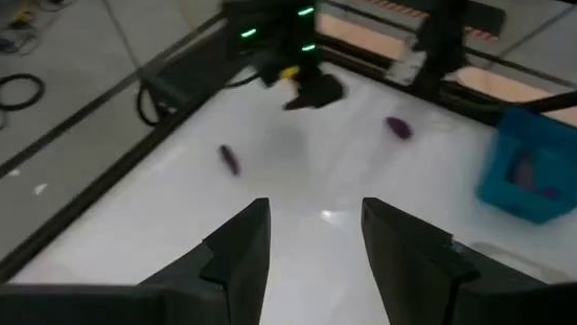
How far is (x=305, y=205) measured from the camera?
1.776ft

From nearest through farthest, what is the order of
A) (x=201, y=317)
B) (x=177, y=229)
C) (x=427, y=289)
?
(x=201, y=317) → (x=427, y=289) → (x=177, y=229)

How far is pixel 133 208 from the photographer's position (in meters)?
0.523

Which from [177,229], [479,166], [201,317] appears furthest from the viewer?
[479,166]

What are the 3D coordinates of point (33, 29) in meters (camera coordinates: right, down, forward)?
(-1.681, -0.878, 2.183)

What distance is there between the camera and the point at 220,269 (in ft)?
0.205

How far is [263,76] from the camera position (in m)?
0.509

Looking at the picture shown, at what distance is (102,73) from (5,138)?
60.0cm

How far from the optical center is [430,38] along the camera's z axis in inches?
24.97

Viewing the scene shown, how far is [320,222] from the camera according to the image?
0.524 metres

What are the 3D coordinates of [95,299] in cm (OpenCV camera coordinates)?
(-2.0, 1.4, 3.4)

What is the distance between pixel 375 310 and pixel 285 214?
0.604 feet

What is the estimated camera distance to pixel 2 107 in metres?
1.759

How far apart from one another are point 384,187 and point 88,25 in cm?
245.6

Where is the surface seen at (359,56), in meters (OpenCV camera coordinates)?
(0.159, -0.238, 0.762)

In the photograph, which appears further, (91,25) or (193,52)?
(91,25)

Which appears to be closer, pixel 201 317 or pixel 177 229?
pixel 201 317

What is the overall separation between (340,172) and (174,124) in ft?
1.030

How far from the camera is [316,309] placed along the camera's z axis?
0.447m

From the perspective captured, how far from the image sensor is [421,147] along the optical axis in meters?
0.624

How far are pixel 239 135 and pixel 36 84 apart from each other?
73.88 inches

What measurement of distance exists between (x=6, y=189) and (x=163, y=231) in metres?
1.425

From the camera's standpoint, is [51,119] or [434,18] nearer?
[434,18]
